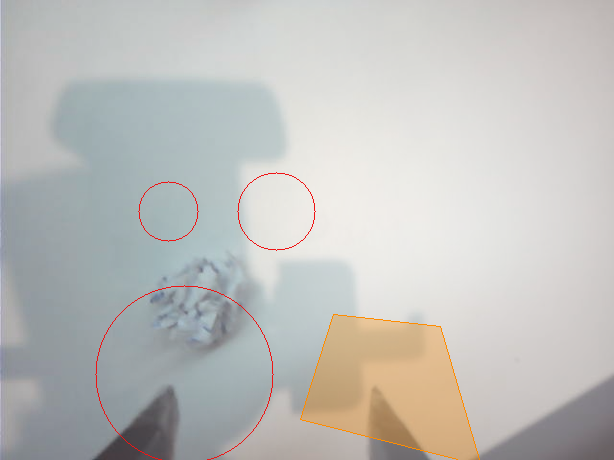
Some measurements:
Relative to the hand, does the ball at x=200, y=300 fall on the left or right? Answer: left
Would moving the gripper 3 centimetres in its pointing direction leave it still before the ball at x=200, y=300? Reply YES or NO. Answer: YES
